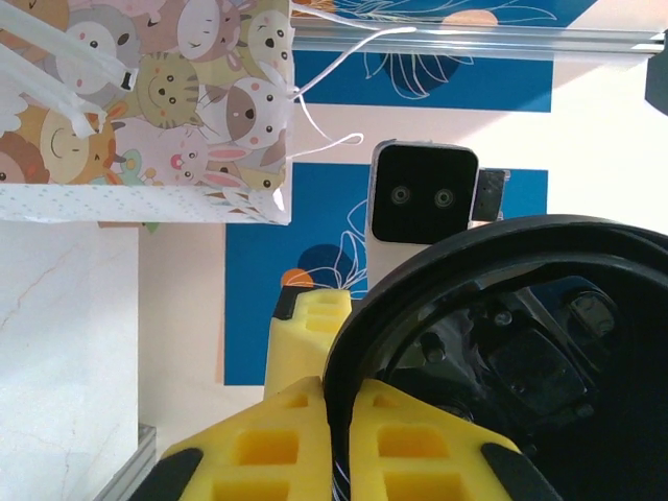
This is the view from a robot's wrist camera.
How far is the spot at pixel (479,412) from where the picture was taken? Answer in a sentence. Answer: Relative to the camera, the spot at pixel (479,412) sits at a depth of 9.8 cm.
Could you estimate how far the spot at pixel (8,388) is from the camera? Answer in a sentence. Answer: The spot at pixel (8,388) is at a depth of 38.7 cm.
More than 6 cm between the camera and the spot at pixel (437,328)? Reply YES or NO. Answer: YES
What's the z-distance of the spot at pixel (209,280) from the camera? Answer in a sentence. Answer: By my estimate, the spot at pixel (209,280) is 75.6 cm from the camera.
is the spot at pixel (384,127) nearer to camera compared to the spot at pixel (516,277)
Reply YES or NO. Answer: NO
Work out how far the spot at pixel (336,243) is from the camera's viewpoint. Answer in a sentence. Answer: Seen from the camera, the spot at pixel (336,243) lies at a depth of 77.4 cm.
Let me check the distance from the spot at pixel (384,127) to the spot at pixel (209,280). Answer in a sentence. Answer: The direct distance between the spot at pixel (384,127) and the spot at pixel (209,280) works out to 43.4 cm.
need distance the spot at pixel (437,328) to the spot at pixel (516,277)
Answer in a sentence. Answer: The straight-line distance between the spot at pixel (437,328) and the spot at pixel (516,277) is 2.0 cm.
